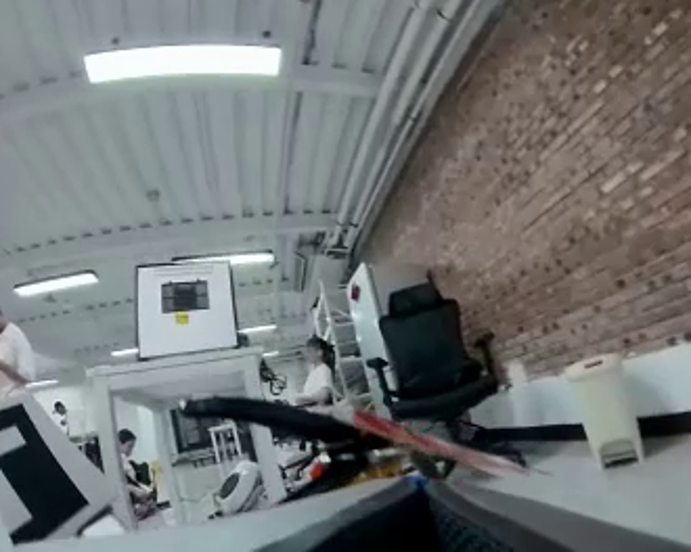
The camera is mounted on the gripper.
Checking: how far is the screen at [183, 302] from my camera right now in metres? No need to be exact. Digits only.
1.3

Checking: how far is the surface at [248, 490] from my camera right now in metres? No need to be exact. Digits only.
1.5

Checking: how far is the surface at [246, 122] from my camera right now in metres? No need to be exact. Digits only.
2.7

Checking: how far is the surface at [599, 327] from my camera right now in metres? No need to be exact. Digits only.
1.1

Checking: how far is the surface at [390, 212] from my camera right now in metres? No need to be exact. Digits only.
3.3

